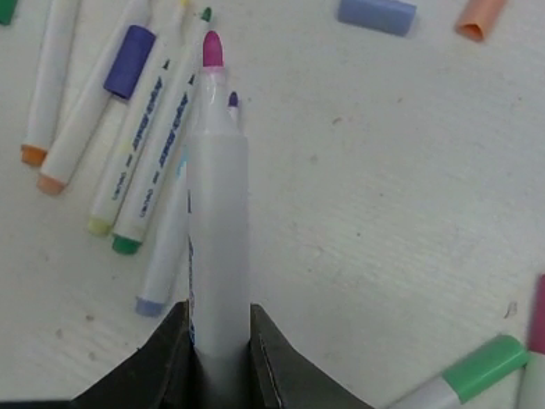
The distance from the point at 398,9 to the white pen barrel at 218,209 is 16 cm.
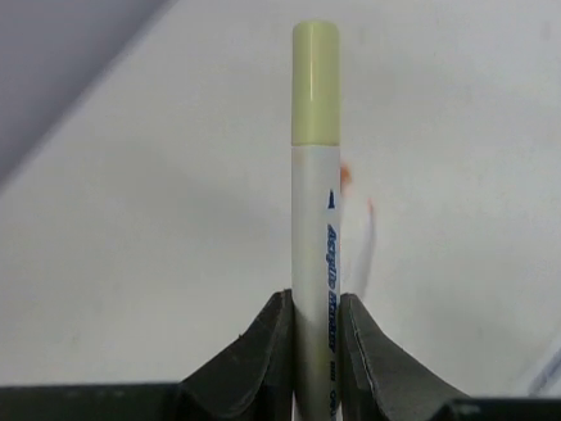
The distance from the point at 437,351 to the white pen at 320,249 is 22 cm.
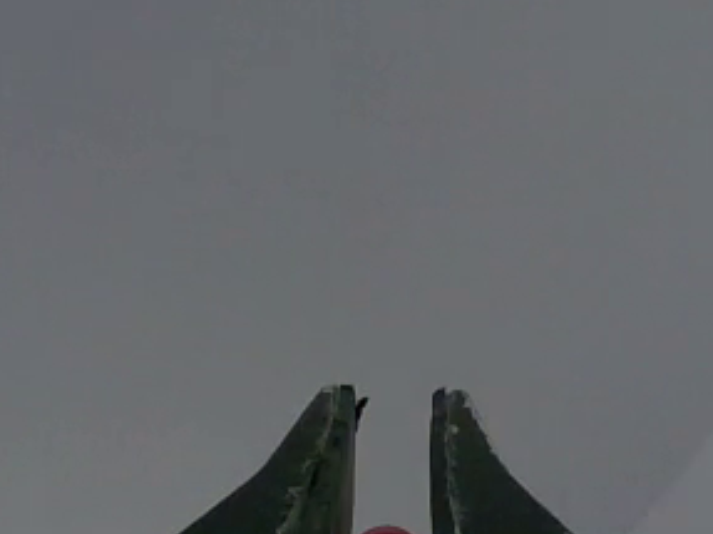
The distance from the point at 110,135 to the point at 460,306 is 26 cm.
